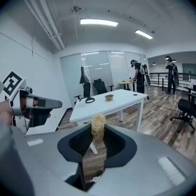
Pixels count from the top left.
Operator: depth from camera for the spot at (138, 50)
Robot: 2.57 metres
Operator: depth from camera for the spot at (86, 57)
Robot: 2.17 metres
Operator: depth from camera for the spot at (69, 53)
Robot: 1.96 metres
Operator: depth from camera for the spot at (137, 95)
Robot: 0.65 metres
